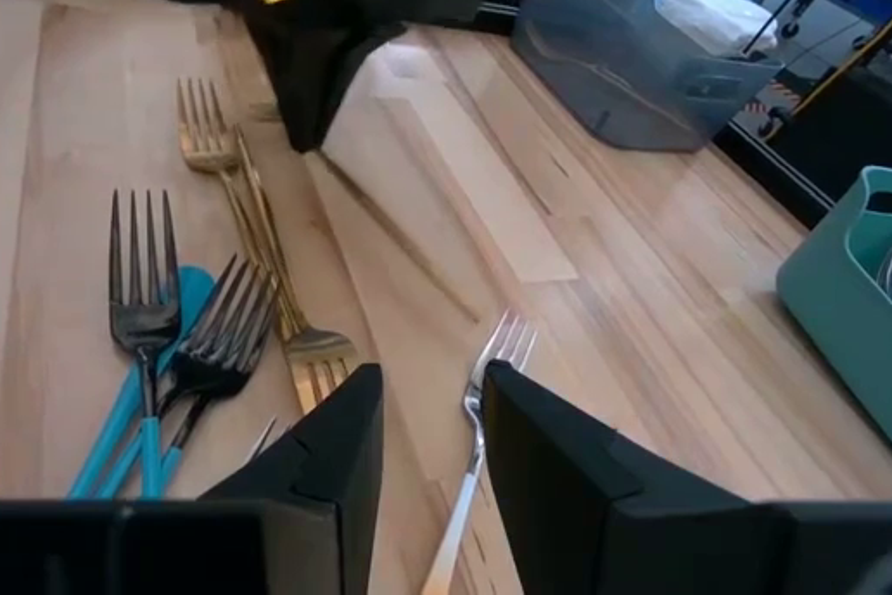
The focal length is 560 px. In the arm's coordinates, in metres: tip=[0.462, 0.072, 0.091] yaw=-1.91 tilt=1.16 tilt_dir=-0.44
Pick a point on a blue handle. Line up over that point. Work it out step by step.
Blue handle: at (194, 277)
Going straight down, the gripper lands at: (342, 564)
Error right in the image: about -0.071 m
Error up in the image: about 0.106 m
Image right, in the arm's axes = (cos(yaw), sin(yaw)) = (cos(-1.91), sin(-1.91)) = (-0.333, -0.943)
Image up, in the arm's axes = (-sin(yaw), cos(yaw)) = (0.943, -0.333)
Move = error right * image right + error up * image up = -0.071 * (-0.333, -0.943) + 0.106 * (0.943, -0.333) = (0.124, 0.032) m
New position = tip + move = (0.462, 0.072) + (0.124, 0.032) = (0.586, 0.104) m
Distance to move = sqrt(0.124^2 + 0.032^2) = 0.128 m
Lined up before moving (within 0.02 m)? 0.128 >= 0.02, so no
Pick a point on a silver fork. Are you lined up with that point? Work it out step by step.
Silver fork: at (510, 345)
Going straight down, the gripper lands at: (342, 564)
Error right in the image: about 0.073 m
Error up in the image: about 0.104 m
Image right, in the arm's axes = (cos(yaw), sin(yaw)) = (cos(-1.91), sin(-1.91)) = (-0.333, -0.943)
Image up, in the arm's axes = (-sin(yaw), cos(yaw)) = (0.943, -0.333)
Move = error right * image right + error up * image up = 0.073 * (-0.333, -0.943) + 0.104 * (0.943, -0.333) = (0.074, -0.103) m
New position = tip + move = (0.462, 0.072) + (0.074, -0.103) = (0.536, -0.031) m
Distance to move = sqrt(0.074^2 + (-0.103)^2) = 0.127 m
Lined up (within 0.02 m)? 0.127 >= 0.02, so no
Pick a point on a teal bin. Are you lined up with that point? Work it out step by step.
Teal bin: at (879, 351)
Going straight down, the gripper lands at: (342, 564)
Error right in the image: about 0.270 m
Error up in the image: about 0.118 m
Image right, in the arm's axes = (cos(yaw), sin(yaw)) = (cos(-1.91), sin(-1.91)) = (-0.333, -0.943)
Image up, in the arm's axes = (-sin(yaw), cos(yaw)) = (0.943, -0.333)
Move = error right * image right + error up * image up = 0.270 * (-0.333, -0.943) + 0.118 * (0.943, -0.333) = (0.021, -0.294) m
New position = tip + move = (0.462, 0.072) + (0.021, -0.294) = (0.483, -0.222) m
Distance to move = sqrt(0.021^2 + (-0.294)^2) = 0.295 m
Lined up (within 0.02 m)? 0.295 >= 0.02, so no
